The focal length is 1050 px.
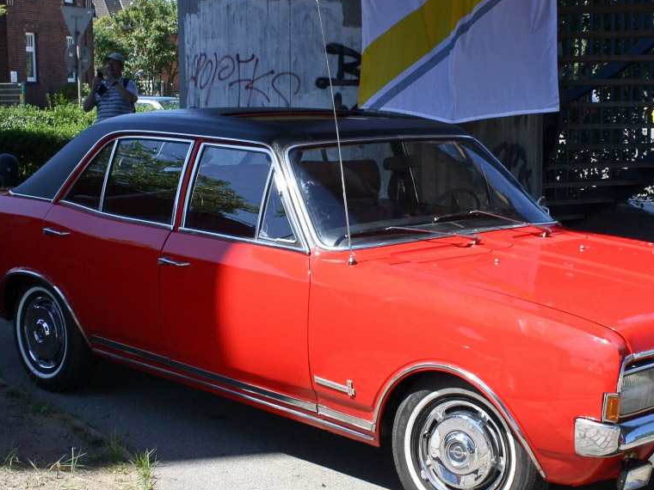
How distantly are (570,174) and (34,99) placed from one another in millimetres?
32954

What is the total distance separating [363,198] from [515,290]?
45.3 inches

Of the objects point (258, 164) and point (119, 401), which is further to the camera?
point (119, 401)

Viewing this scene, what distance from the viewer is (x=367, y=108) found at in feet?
29.1

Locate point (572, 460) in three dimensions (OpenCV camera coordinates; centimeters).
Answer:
(90, 79, 381)

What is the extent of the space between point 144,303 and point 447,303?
6.48 ft

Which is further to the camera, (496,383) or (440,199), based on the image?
(440,199)

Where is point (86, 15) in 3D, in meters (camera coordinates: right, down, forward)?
(-3.59, -3.44, 16.14)

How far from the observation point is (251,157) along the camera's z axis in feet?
17.1

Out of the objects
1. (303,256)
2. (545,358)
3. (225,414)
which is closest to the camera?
(545,358)

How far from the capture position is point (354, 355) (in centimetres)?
450

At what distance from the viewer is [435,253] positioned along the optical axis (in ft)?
15.8

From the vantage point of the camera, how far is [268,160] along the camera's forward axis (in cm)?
513

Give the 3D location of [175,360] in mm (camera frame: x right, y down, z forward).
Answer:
(-779, 595, 5446)

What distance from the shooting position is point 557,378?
12.4 feet

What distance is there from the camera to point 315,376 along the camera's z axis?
15.4 ft

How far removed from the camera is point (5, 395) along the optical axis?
6.15 m

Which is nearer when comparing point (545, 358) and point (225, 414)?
point (545, 358)

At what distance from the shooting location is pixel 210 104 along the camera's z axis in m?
9.66

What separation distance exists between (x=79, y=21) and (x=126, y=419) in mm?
11290

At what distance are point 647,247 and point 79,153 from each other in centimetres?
326

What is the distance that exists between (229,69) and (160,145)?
12.8 ft

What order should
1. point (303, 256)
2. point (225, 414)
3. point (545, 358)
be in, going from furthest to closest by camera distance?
point (225, 414)
point (303, 256)
point (545, 358)
